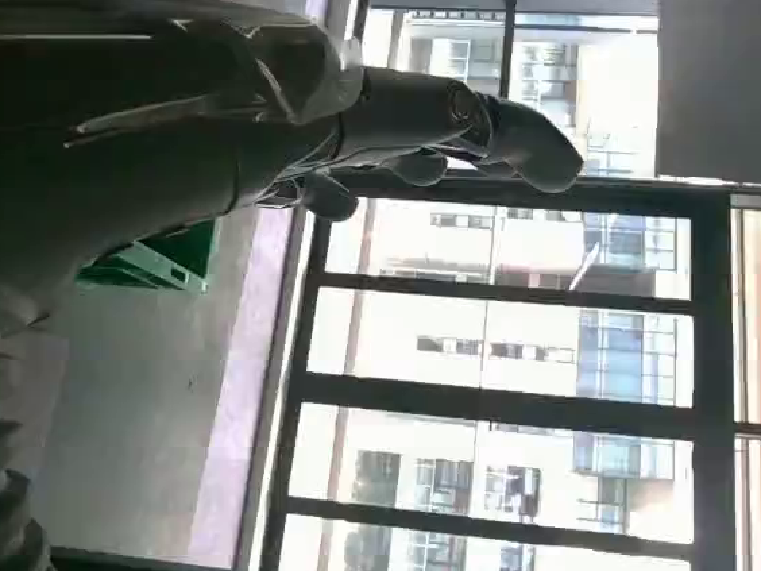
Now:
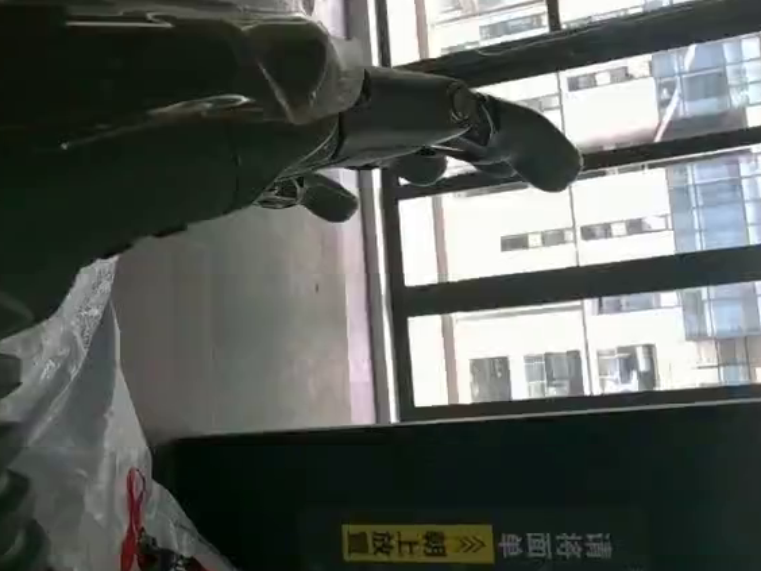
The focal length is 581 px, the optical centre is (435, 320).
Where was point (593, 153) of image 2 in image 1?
[518, 280]
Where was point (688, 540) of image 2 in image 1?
out of view
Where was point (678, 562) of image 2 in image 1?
out of view
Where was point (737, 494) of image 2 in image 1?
out of view
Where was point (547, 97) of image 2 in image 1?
[483, 218]
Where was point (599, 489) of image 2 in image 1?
out of view
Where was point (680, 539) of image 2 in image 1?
out of view
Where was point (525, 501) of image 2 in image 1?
out of view
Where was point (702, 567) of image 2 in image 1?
out of view
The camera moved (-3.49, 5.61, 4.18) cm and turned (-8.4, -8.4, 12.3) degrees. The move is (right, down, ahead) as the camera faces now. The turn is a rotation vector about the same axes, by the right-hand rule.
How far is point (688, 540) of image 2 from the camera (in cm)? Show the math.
Same point in image 1: out of view, so can't triangulate
Depth by eye ≈ 29.0 cm
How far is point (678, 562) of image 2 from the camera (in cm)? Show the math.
Same point in image 1: out of view, so can't triangulate
Depth by eye ≈ 29.0 cm
